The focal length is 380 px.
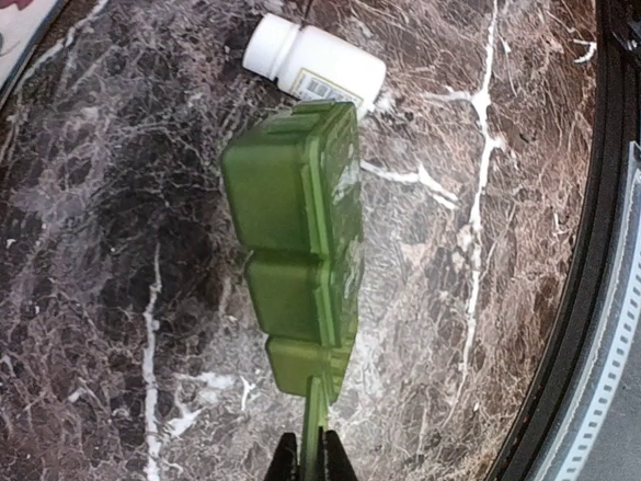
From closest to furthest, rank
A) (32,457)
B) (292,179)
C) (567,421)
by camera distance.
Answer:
(292,179)
(32,457)
(567,421)

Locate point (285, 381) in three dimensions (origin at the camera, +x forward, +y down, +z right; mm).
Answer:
(109, 43, -10)

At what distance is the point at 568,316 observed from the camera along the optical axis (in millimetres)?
224

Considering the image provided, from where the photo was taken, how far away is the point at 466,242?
0.653 feet

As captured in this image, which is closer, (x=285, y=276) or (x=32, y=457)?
(x=285, y=276)

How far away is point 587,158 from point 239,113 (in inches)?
9.84

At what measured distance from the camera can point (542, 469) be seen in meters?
0.219

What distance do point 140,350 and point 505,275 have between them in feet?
0.665

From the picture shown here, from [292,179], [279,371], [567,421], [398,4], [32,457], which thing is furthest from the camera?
[567,421]

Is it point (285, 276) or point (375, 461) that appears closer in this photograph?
point (285, 276)

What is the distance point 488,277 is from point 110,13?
0.833 feet

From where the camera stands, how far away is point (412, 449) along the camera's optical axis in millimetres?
191

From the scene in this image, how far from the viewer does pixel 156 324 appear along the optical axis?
157mm

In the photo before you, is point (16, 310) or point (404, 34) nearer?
point (16, 310)

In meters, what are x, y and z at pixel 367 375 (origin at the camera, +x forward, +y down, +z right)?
(0.183, 0.069, 0.025)

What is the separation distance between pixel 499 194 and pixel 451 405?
12.7cm

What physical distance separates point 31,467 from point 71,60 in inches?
8.53

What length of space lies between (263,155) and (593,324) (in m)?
0.282

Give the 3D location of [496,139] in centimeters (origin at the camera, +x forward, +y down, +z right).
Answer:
(20.7, -6.1, 10.8)

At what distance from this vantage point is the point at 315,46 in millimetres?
145

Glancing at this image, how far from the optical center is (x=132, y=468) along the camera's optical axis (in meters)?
0.150

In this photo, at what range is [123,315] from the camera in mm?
153

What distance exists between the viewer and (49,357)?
0.142 metres
